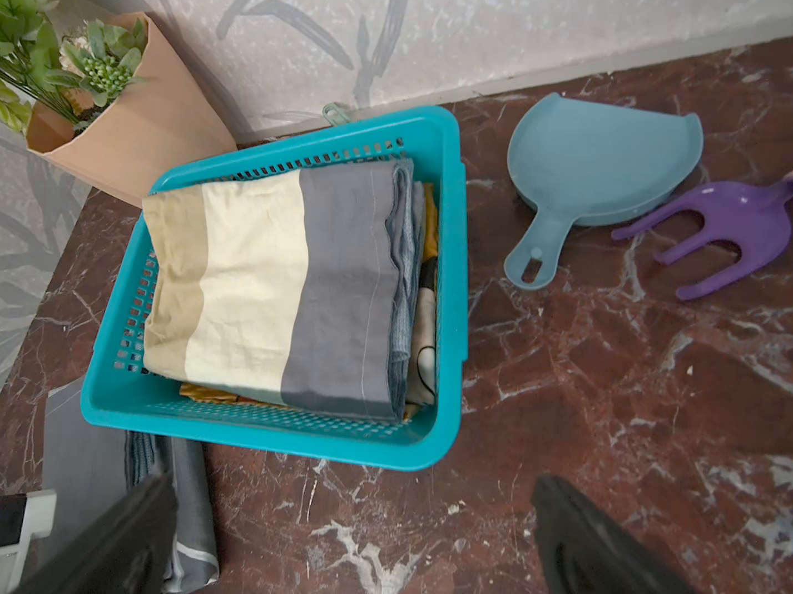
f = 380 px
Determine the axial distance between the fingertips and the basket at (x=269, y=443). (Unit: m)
I'd say 0.123 m.
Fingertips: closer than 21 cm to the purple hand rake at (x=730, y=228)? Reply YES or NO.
NO
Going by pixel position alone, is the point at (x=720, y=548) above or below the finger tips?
In the picture, the point at (x=720, y=548) is below the finger tips.
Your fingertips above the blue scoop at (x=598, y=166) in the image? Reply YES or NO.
NO.
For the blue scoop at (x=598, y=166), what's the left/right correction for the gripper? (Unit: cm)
22.4 cm to the right.
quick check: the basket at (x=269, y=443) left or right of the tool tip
I'm going with left.
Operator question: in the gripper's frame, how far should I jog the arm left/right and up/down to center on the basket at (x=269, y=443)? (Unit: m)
You'd move 0.061 m to the left and 0.128 m down.
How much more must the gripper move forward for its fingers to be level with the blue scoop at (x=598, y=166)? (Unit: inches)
Approx. 11.5 in.
